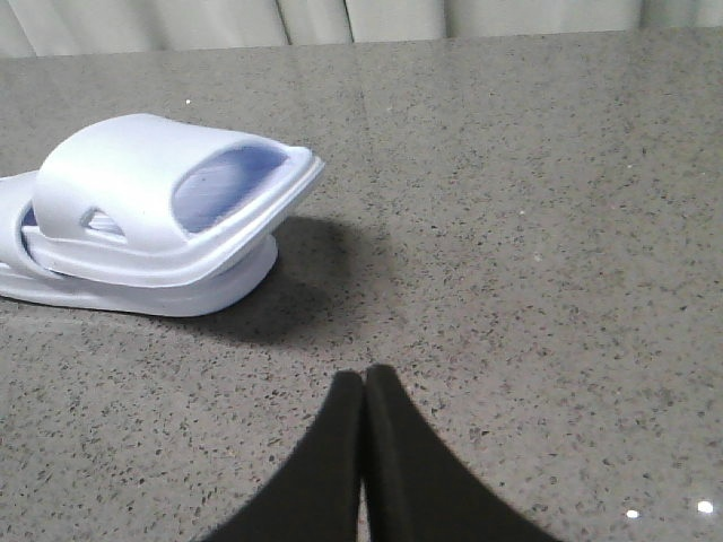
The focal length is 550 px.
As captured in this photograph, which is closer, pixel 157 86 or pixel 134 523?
pixel 134 523

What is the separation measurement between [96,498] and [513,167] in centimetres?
29.1

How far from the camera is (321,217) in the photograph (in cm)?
35.5

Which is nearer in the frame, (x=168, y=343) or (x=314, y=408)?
(x=314, y=408)

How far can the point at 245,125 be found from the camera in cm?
47.0

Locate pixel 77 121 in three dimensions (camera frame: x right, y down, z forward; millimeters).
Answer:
(-279, -134, 541)

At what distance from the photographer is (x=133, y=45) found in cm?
67.7

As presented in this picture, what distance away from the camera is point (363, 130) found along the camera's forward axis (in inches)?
16.95

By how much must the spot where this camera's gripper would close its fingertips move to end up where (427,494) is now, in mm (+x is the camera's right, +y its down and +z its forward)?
(7, -2, -47)

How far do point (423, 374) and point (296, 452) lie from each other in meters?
0.175

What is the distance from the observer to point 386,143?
1.344 feet

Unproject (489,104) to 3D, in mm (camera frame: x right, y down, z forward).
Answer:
(95, -119, 426)

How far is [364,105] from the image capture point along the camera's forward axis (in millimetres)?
461

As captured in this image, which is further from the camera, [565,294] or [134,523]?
[565,294]

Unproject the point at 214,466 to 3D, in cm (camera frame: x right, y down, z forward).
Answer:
(-6.4, 8.8, 23.6)

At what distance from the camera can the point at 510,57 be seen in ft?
1.578

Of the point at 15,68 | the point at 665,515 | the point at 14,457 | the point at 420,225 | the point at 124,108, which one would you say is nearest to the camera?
the point at 665,515

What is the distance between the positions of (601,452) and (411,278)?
126mm

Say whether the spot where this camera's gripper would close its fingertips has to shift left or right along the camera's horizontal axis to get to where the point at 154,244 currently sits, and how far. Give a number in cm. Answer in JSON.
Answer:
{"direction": "left", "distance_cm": 8.8}

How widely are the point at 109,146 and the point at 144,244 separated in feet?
0.194

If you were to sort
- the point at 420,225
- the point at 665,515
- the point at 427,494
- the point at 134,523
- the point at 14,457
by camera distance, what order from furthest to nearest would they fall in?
the point at 420,225 > the point at 14,457 > the point at 134,523 > the point at 665,515 > the point at 427,494

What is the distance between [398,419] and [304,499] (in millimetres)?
25

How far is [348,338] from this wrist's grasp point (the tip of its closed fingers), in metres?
0.158

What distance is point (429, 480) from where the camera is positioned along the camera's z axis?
0.240ft

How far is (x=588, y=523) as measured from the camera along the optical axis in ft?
0.637

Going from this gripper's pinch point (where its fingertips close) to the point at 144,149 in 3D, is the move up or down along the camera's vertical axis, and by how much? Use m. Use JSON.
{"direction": "up", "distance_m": 0.082}

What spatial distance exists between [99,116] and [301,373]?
1.330 feet
